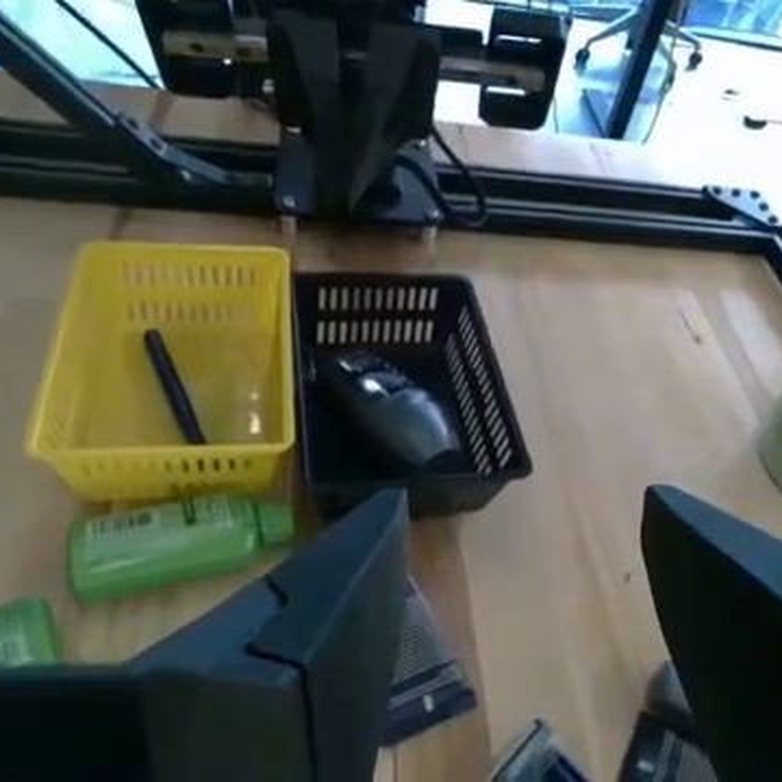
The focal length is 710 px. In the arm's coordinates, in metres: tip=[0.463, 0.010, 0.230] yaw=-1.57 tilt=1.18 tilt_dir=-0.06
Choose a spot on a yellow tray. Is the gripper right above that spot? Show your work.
Yellow tray: pixel (174, 357)
Spot straight below the gripper: below the image
Error right in the image ≈ -0.158 m
Error up in the image ≈ 0.251 m
Image right, in the arm's axes = (cos(yaw), sin(yaw)) = (cos(-1.57), sin(-1.57)) = (0.001, -1.000)
Image up, in the arm's axes = (-sin(yaw), cos(yaw)) = (1.000, 0.001)
Move = error right × image right + error up × image up = -0.158 × (0.001, -1.000) + 0.251 × (1.000, 0.001) = (0.251, 0.158) m
Target = tip + move = (0.463, 0.010) + (0.251, 0.158) = (0.714, 0.168) m
Distance to move = √(0.251² + 0.158²) = 0.297 m
Lined up (within 0.02 m)? 0.297 ≥ 0.02, so no
